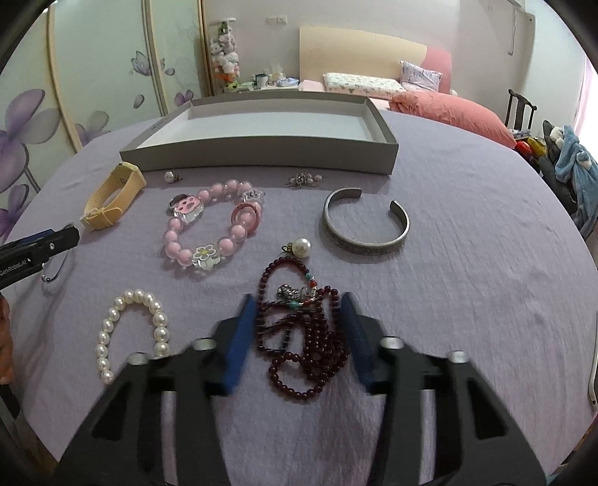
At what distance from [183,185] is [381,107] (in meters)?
1.484

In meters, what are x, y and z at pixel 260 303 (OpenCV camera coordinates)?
(-0.021, 0.034, 0.125)

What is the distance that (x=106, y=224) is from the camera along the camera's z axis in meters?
0.164

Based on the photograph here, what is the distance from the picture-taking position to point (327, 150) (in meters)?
0.196

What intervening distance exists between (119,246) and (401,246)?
22.6cm

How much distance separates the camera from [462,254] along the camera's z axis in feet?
0.477

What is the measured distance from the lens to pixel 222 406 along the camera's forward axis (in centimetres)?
8.7

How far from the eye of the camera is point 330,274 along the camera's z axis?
13.8 centimetres

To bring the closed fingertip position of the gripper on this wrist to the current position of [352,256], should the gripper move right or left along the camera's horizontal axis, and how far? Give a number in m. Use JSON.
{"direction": "right", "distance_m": 0.034}

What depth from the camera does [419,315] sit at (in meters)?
0.117

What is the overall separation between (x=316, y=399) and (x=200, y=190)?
0.175 meters

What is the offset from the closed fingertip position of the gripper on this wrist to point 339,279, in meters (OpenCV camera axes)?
(0.023, -0.014, 0.006)

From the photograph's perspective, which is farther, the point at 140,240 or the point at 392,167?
the point at 392,167

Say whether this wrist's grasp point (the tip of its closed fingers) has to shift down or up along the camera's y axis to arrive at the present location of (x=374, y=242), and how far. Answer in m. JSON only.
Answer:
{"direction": "up", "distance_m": 0.036}

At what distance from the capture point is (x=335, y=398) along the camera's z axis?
91 mm

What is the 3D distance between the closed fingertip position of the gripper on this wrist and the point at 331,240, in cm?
5.1

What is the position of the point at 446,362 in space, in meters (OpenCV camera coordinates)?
(0.053, 0.043, 0.062)

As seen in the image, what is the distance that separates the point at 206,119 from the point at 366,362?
1.329 feet

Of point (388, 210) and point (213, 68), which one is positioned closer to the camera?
point (388, 210)

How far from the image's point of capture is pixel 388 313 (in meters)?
0.120

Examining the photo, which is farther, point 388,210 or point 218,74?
point 218,74

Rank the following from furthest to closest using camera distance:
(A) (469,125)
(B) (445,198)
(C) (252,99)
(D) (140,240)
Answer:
1. (A) (469,125)
2. (C) (252,99)
3. (B) (445,198)
4. (D) (140,240)

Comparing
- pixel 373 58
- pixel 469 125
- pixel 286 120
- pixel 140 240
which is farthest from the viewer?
pixel 373 58

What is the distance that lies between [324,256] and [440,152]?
0.815 feet

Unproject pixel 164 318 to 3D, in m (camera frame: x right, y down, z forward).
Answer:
(-0.078, 0.044, 0.112)

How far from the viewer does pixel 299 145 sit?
0.196 meters

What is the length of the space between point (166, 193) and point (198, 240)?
0.085 meters
